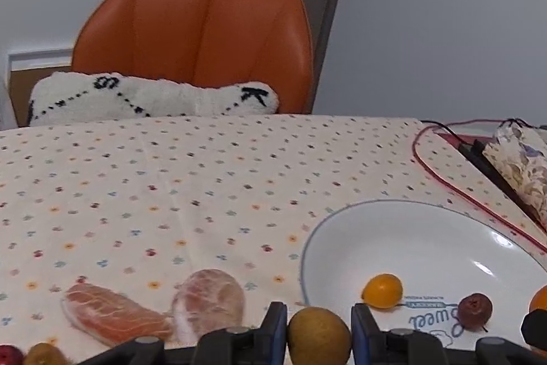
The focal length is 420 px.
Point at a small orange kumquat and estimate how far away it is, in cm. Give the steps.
Pixel: (381, 291)
Edge pixels: (367, 281), (400, 302)
Apparent size = √((400 - 367)² + (302 - 281)²) = 39 px
Physical size ≈ 2.7 cm
Distance = focal length · physical size / apparent size = 420 · 2.7 / 39 = 29.1 cm
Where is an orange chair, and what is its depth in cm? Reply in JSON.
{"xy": [199, 37], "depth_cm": 74.7}
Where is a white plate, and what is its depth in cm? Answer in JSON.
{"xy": [383, 233], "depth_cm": 32.7}
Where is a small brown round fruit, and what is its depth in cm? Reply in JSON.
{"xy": [319, 341], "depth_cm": 13.6}
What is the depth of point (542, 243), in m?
0.411
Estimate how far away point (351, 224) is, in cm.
31.1
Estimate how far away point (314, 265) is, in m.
0.263
